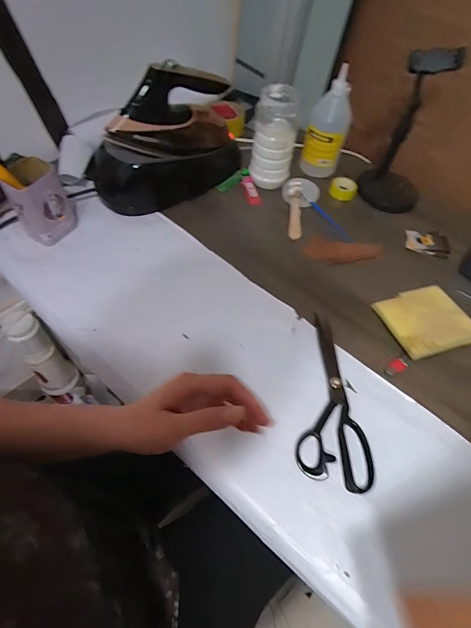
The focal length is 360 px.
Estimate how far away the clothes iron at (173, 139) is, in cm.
62.5
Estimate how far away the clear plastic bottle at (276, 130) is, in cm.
66.8
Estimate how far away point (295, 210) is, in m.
0.66
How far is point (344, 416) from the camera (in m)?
0.48
